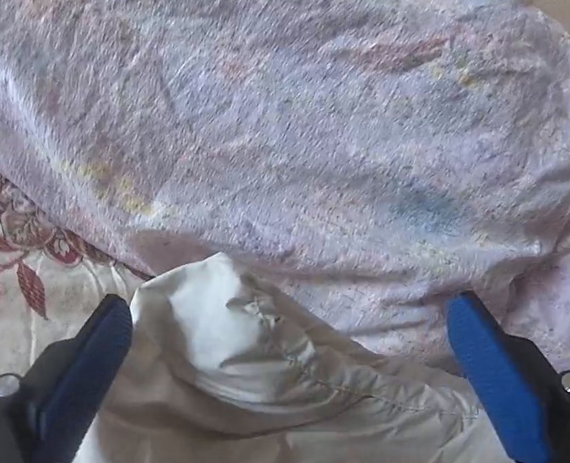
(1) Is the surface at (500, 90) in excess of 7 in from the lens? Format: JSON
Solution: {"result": true}
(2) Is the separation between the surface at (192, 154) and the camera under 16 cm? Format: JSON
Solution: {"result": false}
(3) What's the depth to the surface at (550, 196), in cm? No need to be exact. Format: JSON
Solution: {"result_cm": 28}
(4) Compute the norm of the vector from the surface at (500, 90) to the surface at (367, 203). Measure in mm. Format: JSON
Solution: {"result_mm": 132}
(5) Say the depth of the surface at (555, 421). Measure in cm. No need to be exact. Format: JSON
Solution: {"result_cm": 6}
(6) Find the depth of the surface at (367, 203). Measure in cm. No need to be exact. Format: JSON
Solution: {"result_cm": 28}
